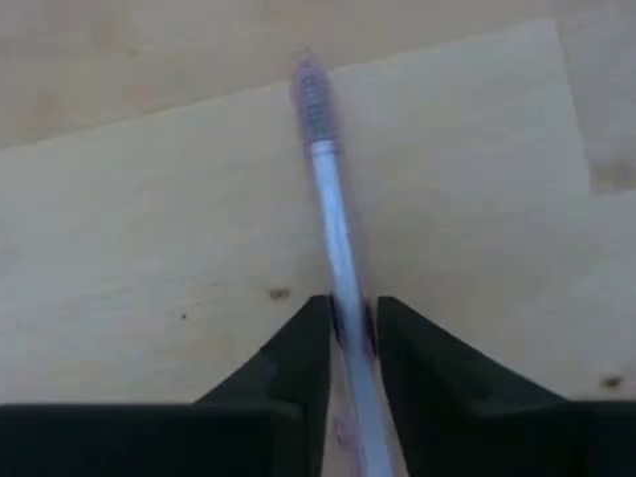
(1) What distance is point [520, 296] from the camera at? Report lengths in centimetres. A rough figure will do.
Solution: 10 centimetres.
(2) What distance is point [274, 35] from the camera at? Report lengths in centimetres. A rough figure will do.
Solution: 11 centimetres.
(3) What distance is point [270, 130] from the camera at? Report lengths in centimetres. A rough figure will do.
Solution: 11 centimetres.
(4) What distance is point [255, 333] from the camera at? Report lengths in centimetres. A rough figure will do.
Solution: 11 centimetres.
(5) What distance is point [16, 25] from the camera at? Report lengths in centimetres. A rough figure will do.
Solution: 12 centimetres.
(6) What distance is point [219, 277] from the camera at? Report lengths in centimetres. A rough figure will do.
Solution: 11 centimetres.
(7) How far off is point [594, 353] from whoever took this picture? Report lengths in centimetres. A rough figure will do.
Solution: 10 centimetres.
